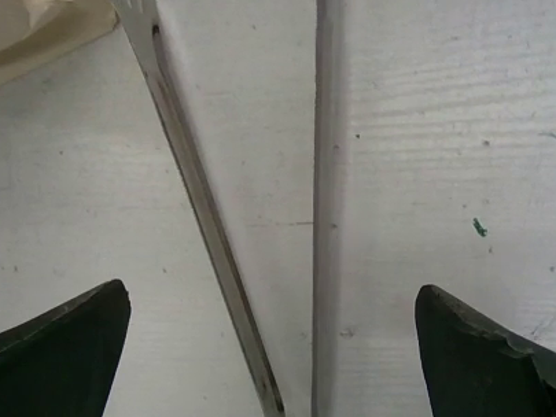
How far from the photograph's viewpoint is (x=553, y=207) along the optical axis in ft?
0.688

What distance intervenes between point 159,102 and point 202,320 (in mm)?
110

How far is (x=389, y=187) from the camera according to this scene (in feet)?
0.762

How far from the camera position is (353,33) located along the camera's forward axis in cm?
23.7

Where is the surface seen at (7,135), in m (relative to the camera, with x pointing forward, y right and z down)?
(0.304, -0.150, -0.041)

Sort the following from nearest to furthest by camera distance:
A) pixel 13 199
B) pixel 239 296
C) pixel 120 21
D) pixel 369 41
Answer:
pixel 369 41
pixel 239 296
pixel 120 21
pixel 13 199

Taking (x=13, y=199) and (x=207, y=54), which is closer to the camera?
(x=207, y=54)

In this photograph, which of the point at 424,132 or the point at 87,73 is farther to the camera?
the point at 87,73

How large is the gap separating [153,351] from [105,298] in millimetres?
149

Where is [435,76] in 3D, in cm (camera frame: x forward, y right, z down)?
(22.5, 6.6, -5.5)

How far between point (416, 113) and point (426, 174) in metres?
0.026

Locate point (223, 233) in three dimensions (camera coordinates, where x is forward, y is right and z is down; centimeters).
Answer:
(25.9, -2.6, 1.2)

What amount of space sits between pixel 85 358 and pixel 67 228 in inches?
7.26

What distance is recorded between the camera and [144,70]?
27.3 cm

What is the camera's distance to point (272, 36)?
0.818 feet

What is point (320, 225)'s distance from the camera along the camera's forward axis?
0.243 metres

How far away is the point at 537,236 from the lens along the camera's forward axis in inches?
8.34

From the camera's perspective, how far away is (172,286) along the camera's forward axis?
0.270m

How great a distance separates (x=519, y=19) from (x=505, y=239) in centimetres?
8.7

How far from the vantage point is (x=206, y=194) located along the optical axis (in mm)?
262

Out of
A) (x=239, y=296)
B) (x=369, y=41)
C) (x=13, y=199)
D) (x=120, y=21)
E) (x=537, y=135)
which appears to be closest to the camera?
(x=537, y=135)

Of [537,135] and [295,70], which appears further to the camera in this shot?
[295,70]
